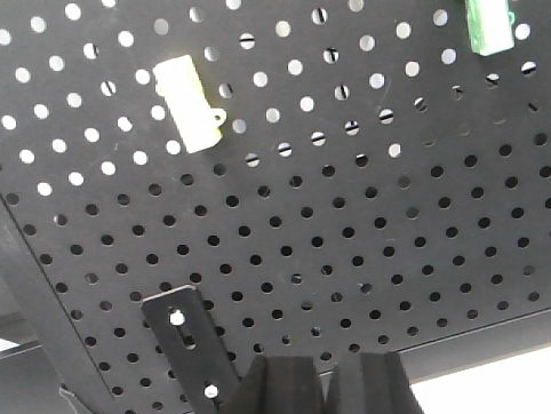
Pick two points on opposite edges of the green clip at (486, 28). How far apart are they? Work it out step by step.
Real size ≈ 1.9 cm
Edge pixels: (468, 28), (512, 28)
Size in pixels = 512 - 468 = 44 px
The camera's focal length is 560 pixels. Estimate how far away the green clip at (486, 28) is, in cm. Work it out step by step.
Distance from the camera = focal length * real size / size in pixels = 560 * 1.9 / 44 = 24.2 cm
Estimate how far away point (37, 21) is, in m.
0.236
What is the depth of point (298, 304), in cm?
28.8
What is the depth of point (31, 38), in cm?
23.7
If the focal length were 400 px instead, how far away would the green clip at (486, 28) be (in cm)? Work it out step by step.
Distance from the camera = focal length * real size / size in pixels = 400 * 1.9 / 44 = 17.3 cm
